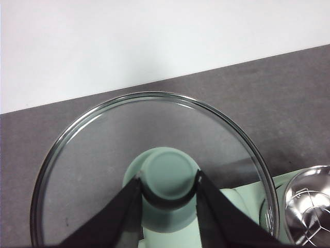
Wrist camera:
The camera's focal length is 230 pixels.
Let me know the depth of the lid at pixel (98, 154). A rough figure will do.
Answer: About 18 in
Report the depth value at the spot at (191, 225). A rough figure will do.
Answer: About 7 in
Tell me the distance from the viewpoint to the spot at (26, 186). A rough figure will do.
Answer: About 19 in
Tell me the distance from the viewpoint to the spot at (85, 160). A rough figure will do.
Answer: About 18 in
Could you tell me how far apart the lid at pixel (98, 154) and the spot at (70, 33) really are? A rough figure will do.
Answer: About 9 in
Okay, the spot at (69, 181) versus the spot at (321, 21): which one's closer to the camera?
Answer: The spot at (69, 181)
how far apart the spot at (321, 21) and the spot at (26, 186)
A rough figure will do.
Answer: About 31 in
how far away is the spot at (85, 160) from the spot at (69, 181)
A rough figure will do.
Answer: About 2 in
